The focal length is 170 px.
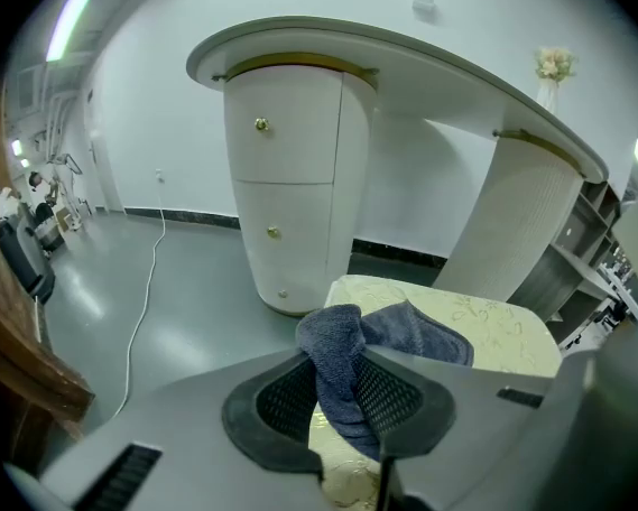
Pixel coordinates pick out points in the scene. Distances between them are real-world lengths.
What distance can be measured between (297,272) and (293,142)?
324 millimetres

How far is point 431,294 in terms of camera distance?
16.9 cm

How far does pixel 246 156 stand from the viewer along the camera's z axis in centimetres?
30.7

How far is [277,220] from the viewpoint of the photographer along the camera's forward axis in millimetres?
380

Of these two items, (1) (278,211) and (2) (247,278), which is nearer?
(1) (278,211)

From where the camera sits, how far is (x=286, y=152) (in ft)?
0.965

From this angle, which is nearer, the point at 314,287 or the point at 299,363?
the point at 299,363

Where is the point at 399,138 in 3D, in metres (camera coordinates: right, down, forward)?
(0.334, -0.511, 0.600)

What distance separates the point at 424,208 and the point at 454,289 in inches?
16.98

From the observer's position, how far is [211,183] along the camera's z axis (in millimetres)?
976

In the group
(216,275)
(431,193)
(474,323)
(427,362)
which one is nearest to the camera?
(427,362)

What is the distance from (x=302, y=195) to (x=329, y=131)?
13.8 cm

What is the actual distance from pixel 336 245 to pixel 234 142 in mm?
356

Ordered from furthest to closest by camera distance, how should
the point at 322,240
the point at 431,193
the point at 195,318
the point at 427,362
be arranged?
the point at 431,193, the point at 195,318, the point at 322,240, the point at 427,362

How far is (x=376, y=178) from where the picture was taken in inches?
28.71

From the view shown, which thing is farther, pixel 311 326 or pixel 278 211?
pixel 278 211

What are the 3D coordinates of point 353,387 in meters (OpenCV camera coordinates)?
(0.021, 0.086, 0.090)

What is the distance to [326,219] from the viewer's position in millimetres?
402

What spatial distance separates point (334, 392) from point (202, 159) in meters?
1.300

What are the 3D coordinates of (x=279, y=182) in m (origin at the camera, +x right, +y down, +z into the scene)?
(-0.081, -0.149, 0.329)

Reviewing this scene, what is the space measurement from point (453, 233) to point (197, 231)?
1.632m

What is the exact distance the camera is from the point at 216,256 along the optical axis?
0.885 m

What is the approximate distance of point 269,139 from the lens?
0.911ft
